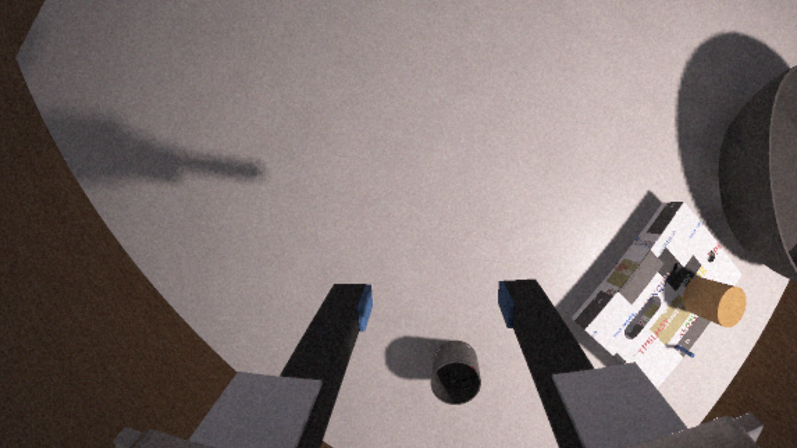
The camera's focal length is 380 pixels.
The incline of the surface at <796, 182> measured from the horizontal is 0 degrees.
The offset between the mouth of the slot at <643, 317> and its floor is 0.6 in.
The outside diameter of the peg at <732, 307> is 1.3 in.
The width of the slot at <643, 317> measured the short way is 0.6 in.
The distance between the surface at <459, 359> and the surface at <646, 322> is 6.6 in.
